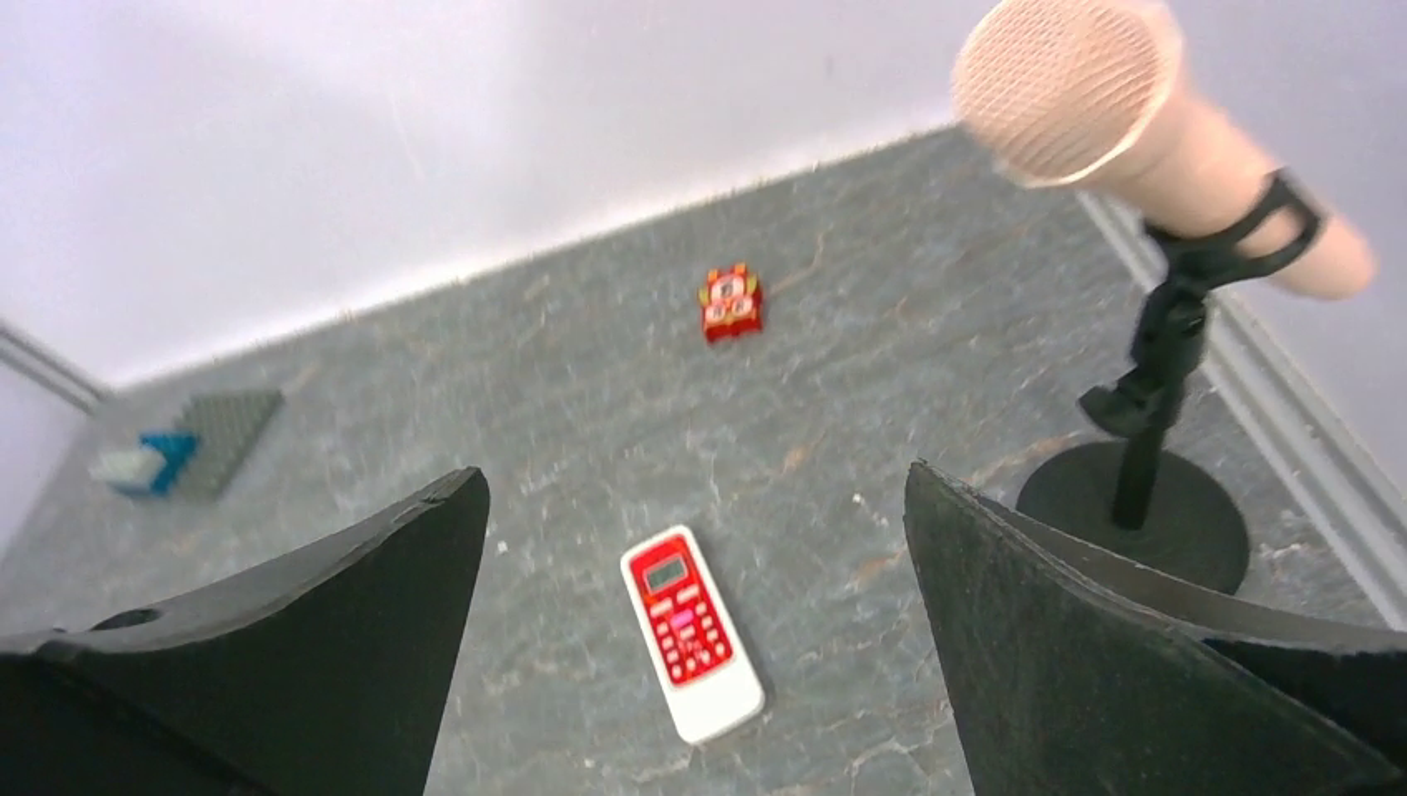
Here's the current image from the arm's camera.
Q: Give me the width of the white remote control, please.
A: About 55 millimetres across.
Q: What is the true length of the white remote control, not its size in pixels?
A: Looks like 132 millimetres.
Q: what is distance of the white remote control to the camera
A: Roughly 421 millimetres from the viewpoint.
